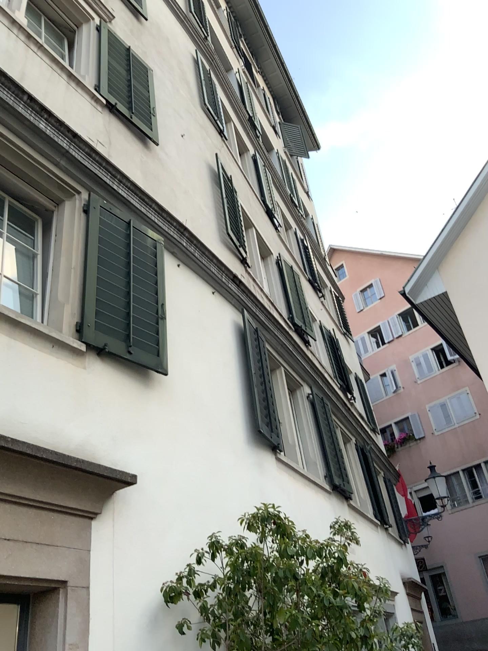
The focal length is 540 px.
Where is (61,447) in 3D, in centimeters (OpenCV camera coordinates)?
(-103, 69, 304)

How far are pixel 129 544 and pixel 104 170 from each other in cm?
283

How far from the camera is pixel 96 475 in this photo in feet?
10.0

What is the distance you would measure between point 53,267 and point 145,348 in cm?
85

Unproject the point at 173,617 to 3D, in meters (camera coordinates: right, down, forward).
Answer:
(-0.43, 1.75, 3.25)

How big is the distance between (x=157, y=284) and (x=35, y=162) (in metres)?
1.28

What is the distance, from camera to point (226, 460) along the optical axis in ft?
15.2

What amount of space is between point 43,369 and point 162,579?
4.84 ft

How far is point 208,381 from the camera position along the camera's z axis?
4785 millimetres

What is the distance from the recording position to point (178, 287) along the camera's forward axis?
4.87 metres

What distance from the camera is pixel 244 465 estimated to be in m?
4.91

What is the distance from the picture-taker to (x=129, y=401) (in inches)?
146

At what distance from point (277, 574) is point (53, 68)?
167 inches

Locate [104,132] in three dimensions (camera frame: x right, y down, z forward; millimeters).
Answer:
(-1251, -1703, 4844)

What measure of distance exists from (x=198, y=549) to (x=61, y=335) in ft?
5.63

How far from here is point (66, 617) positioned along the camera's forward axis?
270 cm

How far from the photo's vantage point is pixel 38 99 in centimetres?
414

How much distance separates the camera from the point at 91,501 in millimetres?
3029
